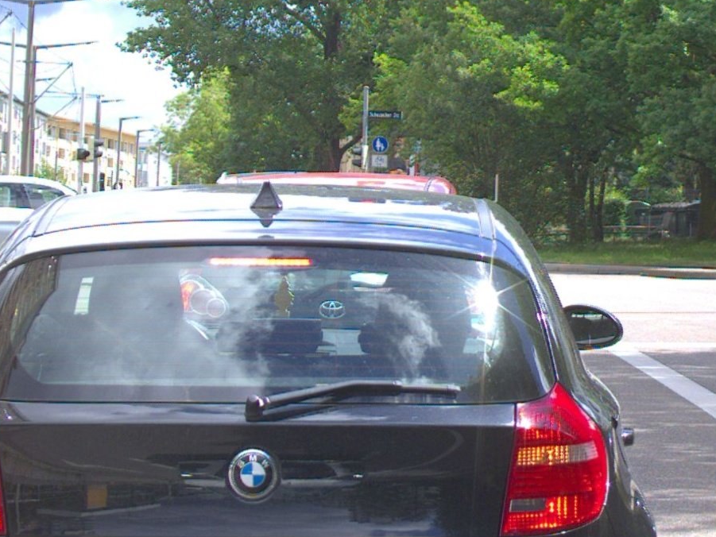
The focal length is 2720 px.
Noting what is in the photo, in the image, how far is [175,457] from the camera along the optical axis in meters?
5.30

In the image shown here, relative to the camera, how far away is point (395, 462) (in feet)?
17.6

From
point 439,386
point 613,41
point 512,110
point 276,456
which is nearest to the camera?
point 276,456

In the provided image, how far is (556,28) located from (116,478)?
234 ft

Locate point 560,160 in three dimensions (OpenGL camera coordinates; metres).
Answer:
(5.24, 2.76, -70.26)

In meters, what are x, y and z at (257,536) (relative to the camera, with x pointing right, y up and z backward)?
(-0.20, -0.52, -5.31)

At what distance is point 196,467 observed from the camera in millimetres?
5315

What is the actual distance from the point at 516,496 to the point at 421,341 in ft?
4.39

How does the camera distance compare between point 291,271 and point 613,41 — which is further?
point 613,41

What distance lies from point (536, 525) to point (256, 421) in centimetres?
60

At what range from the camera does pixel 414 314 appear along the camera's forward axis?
6.76 metres

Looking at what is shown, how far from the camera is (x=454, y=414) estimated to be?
5.35m

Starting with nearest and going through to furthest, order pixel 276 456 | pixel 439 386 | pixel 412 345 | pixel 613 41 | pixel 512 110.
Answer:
pixel 276 456, pixel 439 386, pixel 412 345, pixel 613 41, pixel 512 110

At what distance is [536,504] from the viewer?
5409 millimetres

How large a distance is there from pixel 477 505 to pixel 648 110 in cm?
6220

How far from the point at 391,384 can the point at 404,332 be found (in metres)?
1.10

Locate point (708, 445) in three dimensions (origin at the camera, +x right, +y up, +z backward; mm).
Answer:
(1919, -961, -14927)

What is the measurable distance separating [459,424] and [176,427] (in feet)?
1.87

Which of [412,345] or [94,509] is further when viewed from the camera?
[412,345]

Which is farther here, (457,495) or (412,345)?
(412,345)

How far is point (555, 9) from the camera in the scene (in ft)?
231

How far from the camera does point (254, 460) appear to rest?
5365 millimetres

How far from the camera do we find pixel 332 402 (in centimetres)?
538
